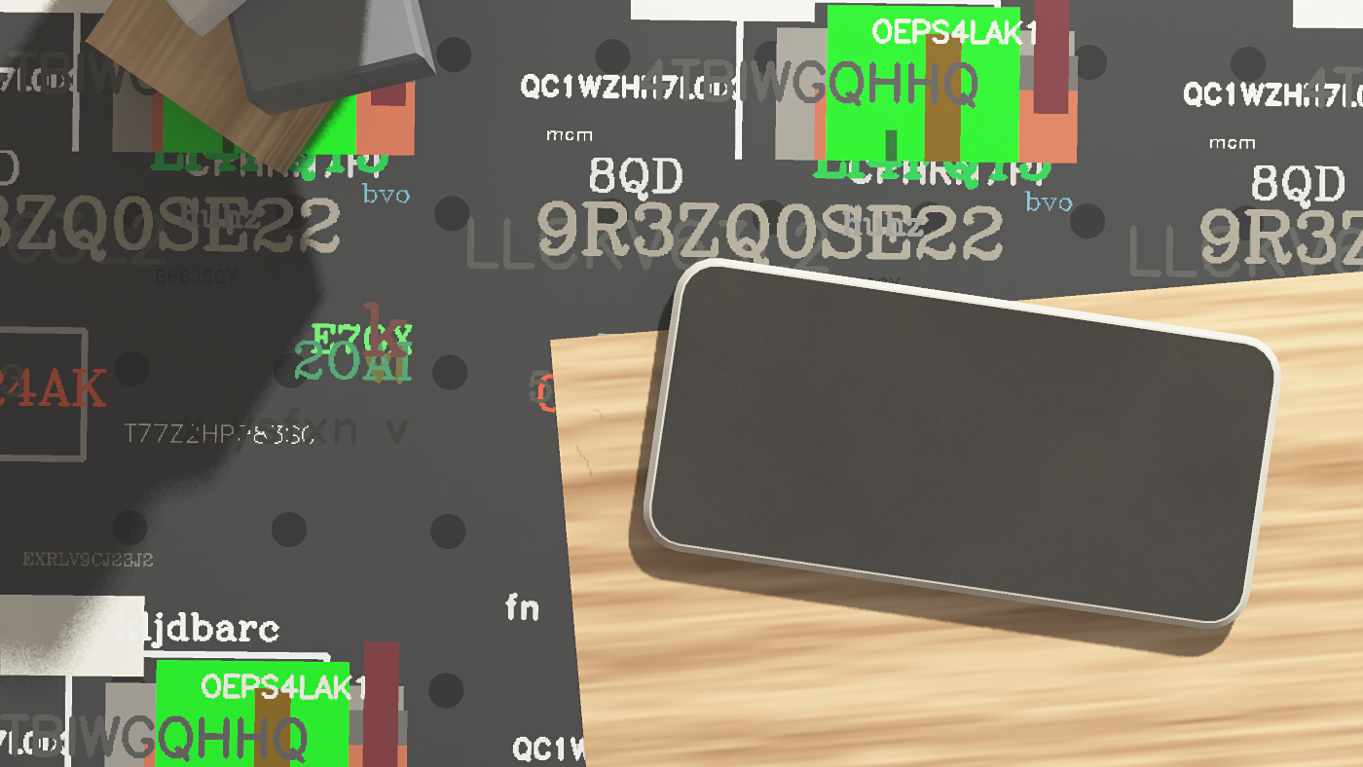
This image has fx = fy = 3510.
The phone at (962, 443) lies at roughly 84 centimeters from the camera.
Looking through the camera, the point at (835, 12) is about 85 centimeters away.
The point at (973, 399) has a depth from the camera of 84 centimeters.
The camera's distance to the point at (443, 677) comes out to 85 centimeters.
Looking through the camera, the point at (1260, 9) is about 85 centimeters away.
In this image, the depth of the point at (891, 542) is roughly 84 centimeters.
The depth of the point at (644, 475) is 85 centimeters.
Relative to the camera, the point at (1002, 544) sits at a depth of 84 centimeters.
